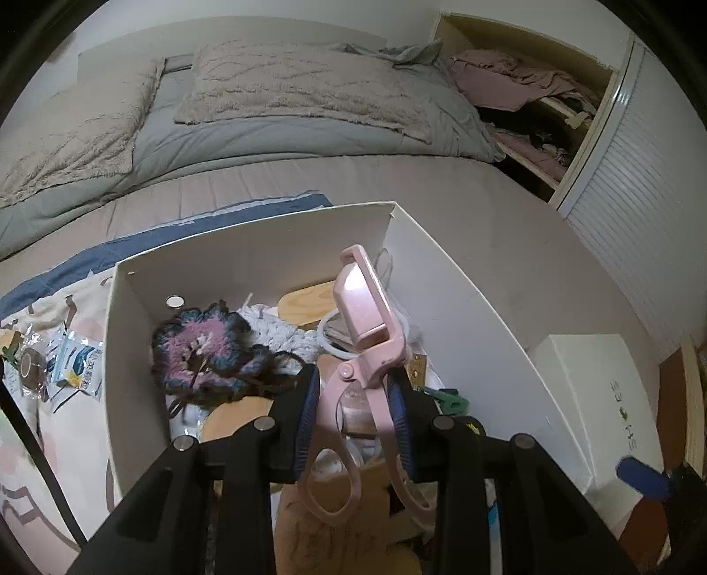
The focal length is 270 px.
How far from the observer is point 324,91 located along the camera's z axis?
0.506 m

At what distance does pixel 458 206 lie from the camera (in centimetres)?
53.9

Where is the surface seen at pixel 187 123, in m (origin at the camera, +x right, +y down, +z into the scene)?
(-0.352, -0.386, 0.407)

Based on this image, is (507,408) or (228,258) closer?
(507,408)

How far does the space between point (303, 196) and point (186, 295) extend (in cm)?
28.3

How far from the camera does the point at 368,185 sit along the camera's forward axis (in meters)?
0.520

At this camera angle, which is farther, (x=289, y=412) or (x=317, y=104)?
(x=317, y=104)

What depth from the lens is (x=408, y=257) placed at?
0.255 metres

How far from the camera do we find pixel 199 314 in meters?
0.208

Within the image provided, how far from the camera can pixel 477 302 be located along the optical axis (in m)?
0.194

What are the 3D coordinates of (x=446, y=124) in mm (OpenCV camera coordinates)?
(302, -571, 691)

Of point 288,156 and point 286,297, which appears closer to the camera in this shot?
point 286,297

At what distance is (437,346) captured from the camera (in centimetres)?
25.0

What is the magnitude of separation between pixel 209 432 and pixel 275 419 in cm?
9.8

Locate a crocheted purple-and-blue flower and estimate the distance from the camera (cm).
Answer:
(203, 350), 16.6 cm

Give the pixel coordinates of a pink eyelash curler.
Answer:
(363, 354)

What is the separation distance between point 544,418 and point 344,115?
0.692m

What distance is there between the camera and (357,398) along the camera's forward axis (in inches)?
7.80

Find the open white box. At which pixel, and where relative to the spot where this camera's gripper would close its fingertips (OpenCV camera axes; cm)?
[274, 248], offset (-6.7, -8.3, 9.8)

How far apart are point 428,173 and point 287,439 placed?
700 millimetres
